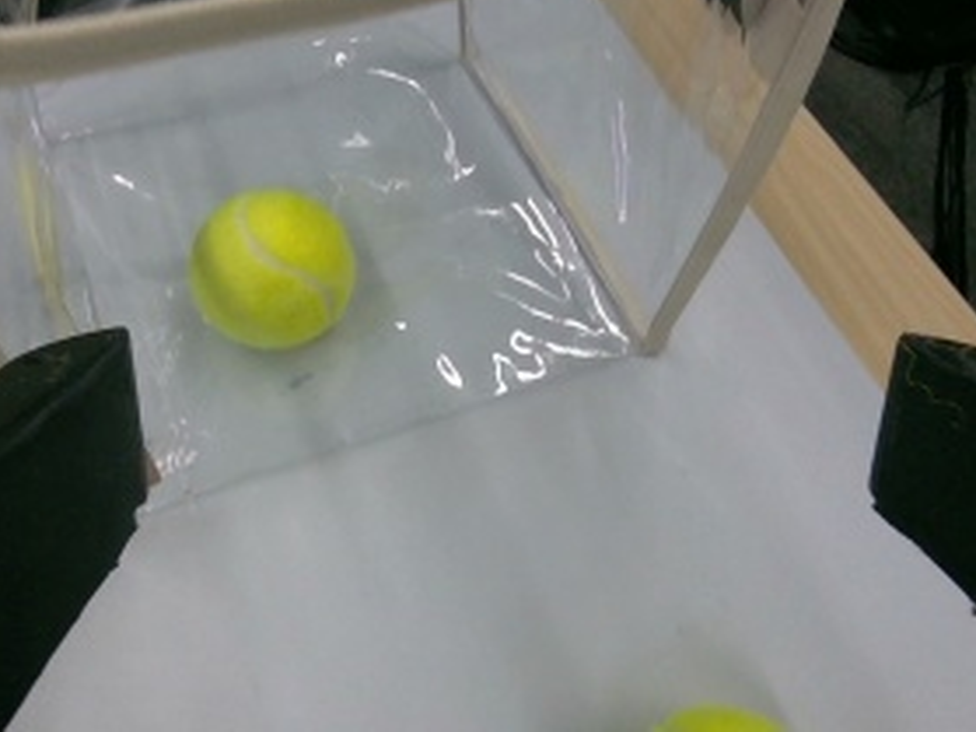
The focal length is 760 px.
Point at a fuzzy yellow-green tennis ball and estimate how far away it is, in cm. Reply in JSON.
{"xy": [271, 267], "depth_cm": 28.4}
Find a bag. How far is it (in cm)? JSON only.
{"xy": [508, 64], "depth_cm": 43.4}
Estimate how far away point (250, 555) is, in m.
0.29
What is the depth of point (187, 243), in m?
0.36
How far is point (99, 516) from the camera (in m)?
0.08
